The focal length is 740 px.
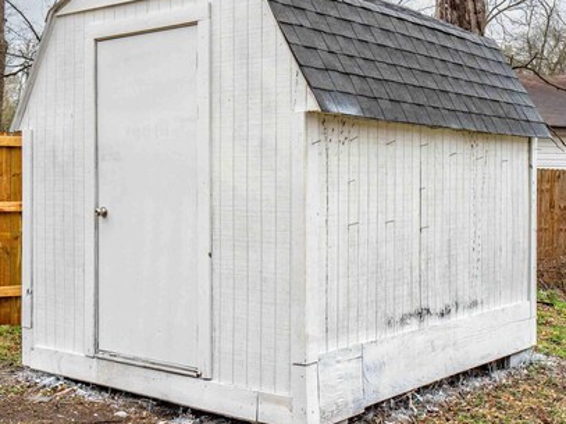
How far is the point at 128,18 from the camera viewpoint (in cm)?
434

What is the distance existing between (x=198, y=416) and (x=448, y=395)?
1.66 m

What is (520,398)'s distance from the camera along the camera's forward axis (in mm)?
4864

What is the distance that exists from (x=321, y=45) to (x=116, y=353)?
2.20 meters

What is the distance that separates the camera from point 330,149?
381 cm

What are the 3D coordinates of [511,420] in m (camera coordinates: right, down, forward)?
(1.33, 1.22, 4.39)

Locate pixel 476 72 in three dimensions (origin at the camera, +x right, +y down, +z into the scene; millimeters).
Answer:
(1366, -985, 5241)

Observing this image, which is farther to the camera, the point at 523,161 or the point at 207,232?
the point at 523,161

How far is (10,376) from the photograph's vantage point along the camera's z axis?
502 centimetres

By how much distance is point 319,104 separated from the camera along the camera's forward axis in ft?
11.6

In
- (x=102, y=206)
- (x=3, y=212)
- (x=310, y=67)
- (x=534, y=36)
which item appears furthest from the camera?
(x=534, y=36)

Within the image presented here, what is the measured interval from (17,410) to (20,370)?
3.09ft

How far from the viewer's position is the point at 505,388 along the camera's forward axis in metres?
5.09

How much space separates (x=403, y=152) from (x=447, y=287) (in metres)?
0.99

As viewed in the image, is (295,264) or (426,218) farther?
(426,218)

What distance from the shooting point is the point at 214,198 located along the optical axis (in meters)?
3.99

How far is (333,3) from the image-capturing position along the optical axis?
4206 mm

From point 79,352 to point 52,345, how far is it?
289mm

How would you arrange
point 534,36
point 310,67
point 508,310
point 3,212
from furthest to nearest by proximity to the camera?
point 534,36, point 3,212, point 508,310, point 310,67

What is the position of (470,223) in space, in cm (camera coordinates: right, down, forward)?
(126, 7, 500)

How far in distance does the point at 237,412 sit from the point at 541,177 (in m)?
7.51

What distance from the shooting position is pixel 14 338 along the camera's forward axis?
6.21 m

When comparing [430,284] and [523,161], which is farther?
[523,161]
